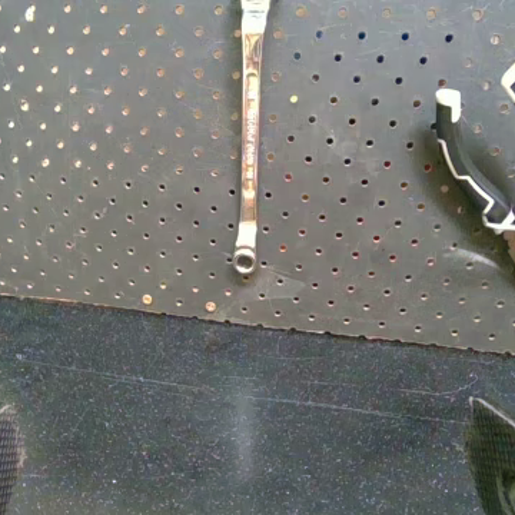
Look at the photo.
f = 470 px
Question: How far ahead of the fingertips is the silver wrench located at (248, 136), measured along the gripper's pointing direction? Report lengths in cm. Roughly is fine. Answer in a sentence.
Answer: I'd say 24 cm.

